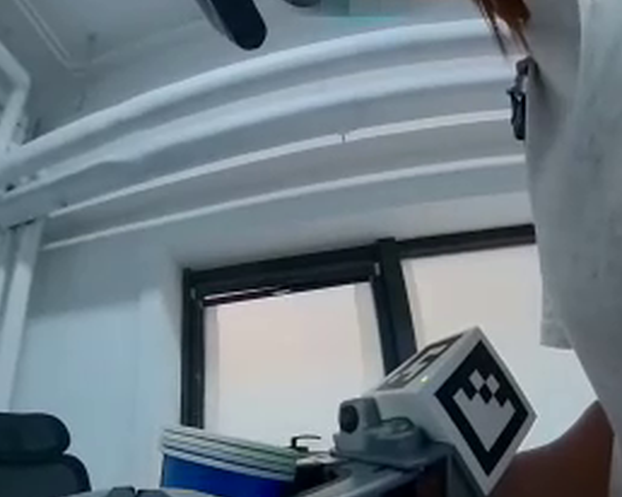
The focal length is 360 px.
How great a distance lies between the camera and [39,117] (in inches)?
76.60

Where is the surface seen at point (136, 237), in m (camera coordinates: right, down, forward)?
(-0.783, -0.069, 1.553)

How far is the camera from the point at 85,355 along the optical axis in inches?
50.67

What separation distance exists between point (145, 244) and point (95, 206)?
34.1cm

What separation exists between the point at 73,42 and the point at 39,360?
6.872ft

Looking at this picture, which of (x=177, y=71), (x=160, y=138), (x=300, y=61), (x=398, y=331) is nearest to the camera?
(x=300, y=61)

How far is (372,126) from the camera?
138.8 cm

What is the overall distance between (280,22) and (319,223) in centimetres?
129.2

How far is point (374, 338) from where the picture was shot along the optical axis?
163.7cm

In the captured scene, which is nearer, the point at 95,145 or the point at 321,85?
the point at 95,145

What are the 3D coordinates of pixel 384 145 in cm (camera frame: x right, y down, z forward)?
(30.0, -40.0, 155.3)

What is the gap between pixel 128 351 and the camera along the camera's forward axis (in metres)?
1.294

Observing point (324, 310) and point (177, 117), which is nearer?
point (177, 117)

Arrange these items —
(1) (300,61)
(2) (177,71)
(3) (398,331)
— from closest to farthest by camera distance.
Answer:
(1) (300,61) → (3) (398,331) → (2) (177,71)

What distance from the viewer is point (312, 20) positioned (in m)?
2.022

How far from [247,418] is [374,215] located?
99.2cm

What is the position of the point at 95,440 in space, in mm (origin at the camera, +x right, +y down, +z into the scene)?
(-781, 759, 1110)

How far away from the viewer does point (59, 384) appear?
122.2cm

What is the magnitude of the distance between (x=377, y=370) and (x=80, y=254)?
1481 mm

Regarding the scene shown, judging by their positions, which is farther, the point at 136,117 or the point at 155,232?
the point at 155,232

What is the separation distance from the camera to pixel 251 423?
4.861 ft

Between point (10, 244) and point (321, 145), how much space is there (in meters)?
1.504

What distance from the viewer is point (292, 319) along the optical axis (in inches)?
66.59
